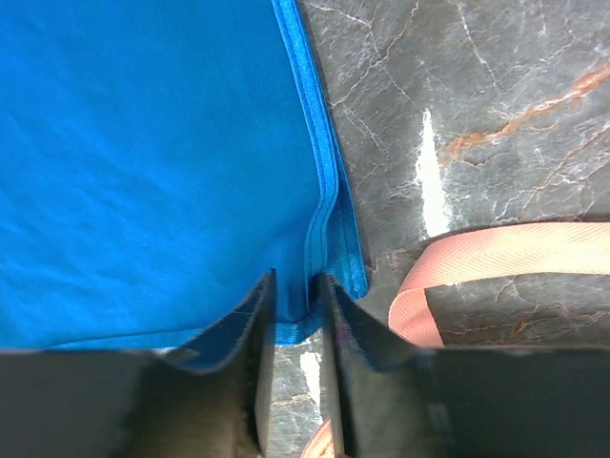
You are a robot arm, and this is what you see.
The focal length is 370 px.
the surface at 299,76 observed depth	14 centimetres
depth to the surface at 72,221	19 centimetres
distance from the surface at 58,118 to the surface at 299,76	12 centimetres
point-to-point distance the surface at 381,47–the surface at 72,221	17 centimetres
